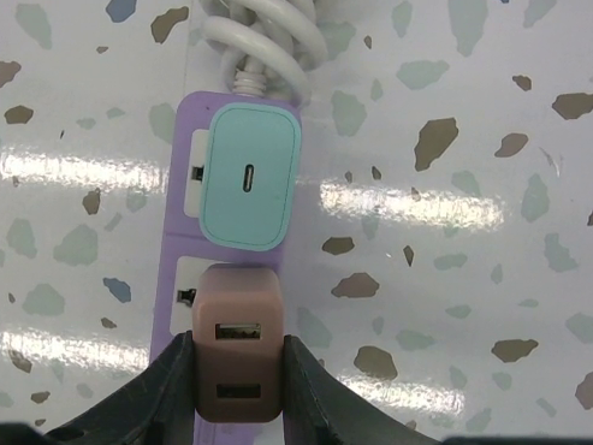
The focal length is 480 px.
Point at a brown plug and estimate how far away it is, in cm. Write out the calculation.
Position in the image: (235, 321)
Edges: (195, 343), (283, 343)
Apparent span = 283 - 195 = 88 px
Real span: about 2.4 cm
Distance = focal length * real span / apparent span = 480 * 2.4 / 88 = 13.1 cm
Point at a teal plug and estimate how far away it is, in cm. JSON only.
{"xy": [250, 174], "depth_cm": 14.0}
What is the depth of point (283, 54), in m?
0.161
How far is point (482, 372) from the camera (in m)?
0.217
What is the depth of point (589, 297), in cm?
20.7
